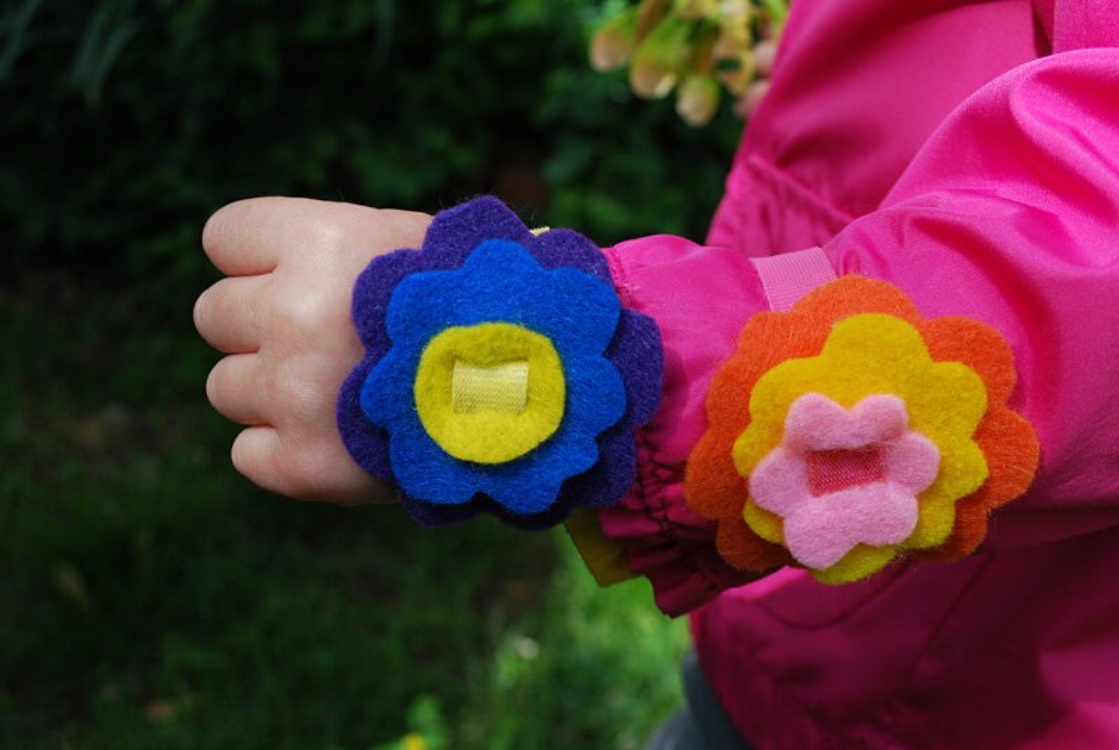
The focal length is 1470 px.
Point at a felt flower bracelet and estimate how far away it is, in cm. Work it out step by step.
Pixel: (859, 435)
Endpoints: (686, 480), (1010, 393)
Span in the image = sqrt((1010 - 686)^2 + (480 - 393)^2) = 335 px
True span ≈ 6.5 cm
Distance from the camera = focal length * true span / span in the image = 1470 * 6.5 / 335 = 28.5 cm
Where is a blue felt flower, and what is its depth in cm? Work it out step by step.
Pixel: (490, 315)
Endpoints: (395, 253), (613, 503)
Span in the image = sqrt((613 - 395)^2 + (503 - 253)^2) = 332 px
True span ≈ 6.5 cm
Distance from the camera = focal length * true span / span in the image = 1470 * 6.5 / 332 = 28.8 cm
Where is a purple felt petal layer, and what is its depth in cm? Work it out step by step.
Pixel: (550, 255)
Endpoints: (376, 258), (634, 465)
Span in the image = sqrt((634 - 376)^2 + (465 - 258)^2) = 331 px
True span ≈ 6.5 cm
Distance from the camera = focal length * true span / span in the image = 1470 * 6.5 / 331 = 28.9 cm
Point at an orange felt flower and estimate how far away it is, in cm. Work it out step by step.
Pixel: (810, 343)
Endpoints: (695, 447), (1009, 396)
Span in the image = sqrt((1009 - 695)^2 + (447 - 396)^2) = 318 px
True span ≈ 6.2 cm
Distance from the camera = focal length * true span / span in the image = 1470 * 6.2 / 318 = 28.7 cm
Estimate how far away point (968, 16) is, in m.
0.34
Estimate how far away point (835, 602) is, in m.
0.35
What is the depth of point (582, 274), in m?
0.29
